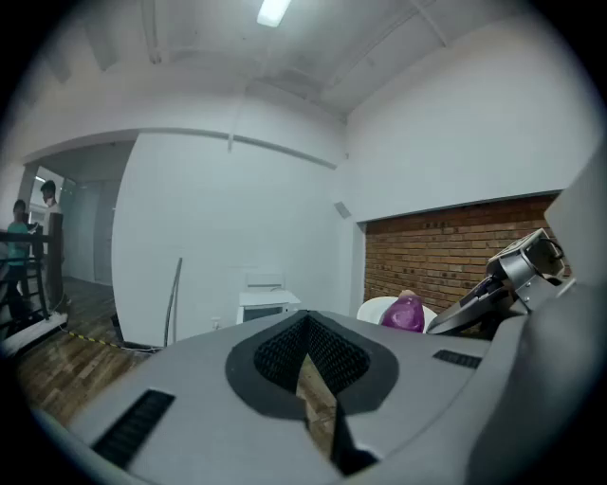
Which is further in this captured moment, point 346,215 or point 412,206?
point 346,215

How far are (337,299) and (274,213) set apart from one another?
1.24 m

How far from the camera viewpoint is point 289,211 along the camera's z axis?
1386 mm

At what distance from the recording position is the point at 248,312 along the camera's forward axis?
0.99m

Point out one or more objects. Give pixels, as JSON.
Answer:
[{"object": "eggplant", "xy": [407, 313]}, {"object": "person", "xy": [19, 248]}]

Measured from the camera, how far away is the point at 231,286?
3.709 ft

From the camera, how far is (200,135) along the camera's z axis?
97.2 cm

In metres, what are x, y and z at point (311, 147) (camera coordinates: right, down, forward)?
(0.070, -1.060, 1.445)

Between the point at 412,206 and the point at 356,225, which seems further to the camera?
the point at 356,225

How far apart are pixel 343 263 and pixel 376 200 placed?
2.644 feet

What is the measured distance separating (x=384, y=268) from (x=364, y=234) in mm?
476

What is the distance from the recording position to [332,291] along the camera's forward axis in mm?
1619

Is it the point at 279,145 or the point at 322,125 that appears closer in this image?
the point at 279,145

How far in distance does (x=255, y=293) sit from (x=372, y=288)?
125.0cm

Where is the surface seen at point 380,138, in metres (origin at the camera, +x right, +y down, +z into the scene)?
(0.807, -1.096, 1.234)

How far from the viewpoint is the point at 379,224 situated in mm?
1475

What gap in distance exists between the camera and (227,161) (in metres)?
1.11

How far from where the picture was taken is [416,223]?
1104mm
